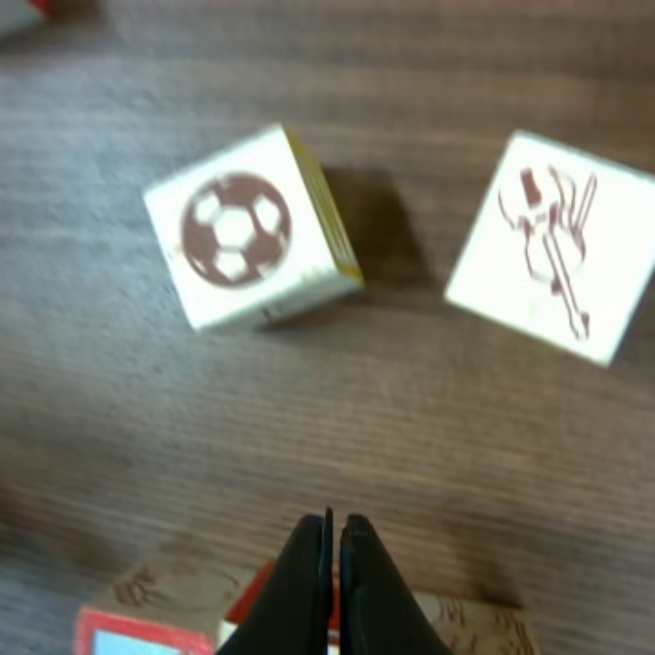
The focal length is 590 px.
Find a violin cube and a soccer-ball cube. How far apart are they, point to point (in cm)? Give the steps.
Violin cube: pixel (563, 246), depth ≈ 9.6 cm
Soccer-ball cube: pixel (246, 226), depth ≈ 10.7 cm
Difference across the image ≈ 5.3 cm
Depth difference = 10.7 − 9.6 = 1.1 cm
Straight-line distance = √(difference across the image² + depth difference²) = √(5.3² + 1.1²) = 5.4 cm
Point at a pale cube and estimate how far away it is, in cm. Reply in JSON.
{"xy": [477, 626], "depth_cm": 11.9}
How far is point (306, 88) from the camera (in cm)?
13.5
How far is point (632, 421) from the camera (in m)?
0.122
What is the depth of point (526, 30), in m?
0.124
